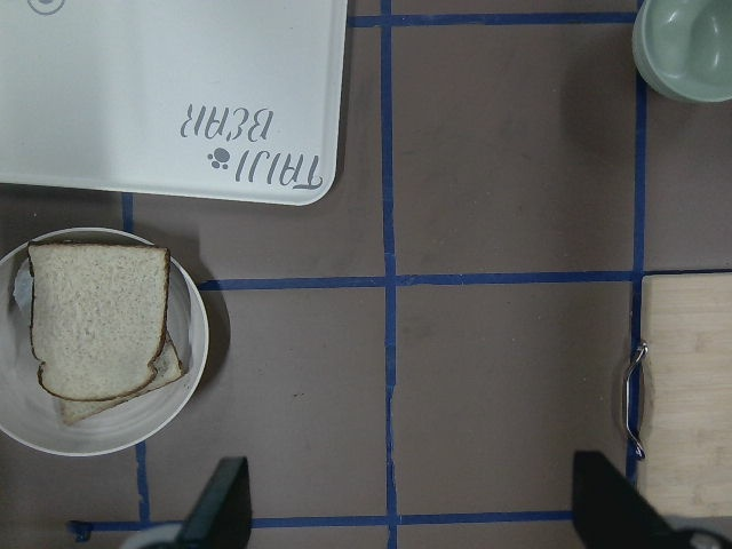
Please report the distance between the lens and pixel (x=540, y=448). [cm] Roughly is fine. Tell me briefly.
Roughly 52 centimeters.
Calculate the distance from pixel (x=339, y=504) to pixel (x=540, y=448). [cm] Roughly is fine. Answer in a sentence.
My estimate is 21 centimeters.
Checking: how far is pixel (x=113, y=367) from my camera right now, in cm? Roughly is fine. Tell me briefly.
Roughly 47 centimeters from the viewpoint.
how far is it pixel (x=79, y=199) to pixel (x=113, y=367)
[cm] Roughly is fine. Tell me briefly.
Around 16 centimeters.
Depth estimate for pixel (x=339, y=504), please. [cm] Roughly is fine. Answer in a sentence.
It's about 53 centimeters away.
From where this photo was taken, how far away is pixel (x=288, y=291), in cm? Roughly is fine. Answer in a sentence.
It's 51 centimeters away.
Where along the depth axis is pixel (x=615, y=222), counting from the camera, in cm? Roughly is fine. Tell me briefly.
Somewhere near 50 centimeters.
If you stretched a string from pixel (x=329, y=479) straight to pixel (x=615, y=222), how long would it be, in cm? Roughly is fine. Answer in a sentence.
I'd say 37 centimeters.
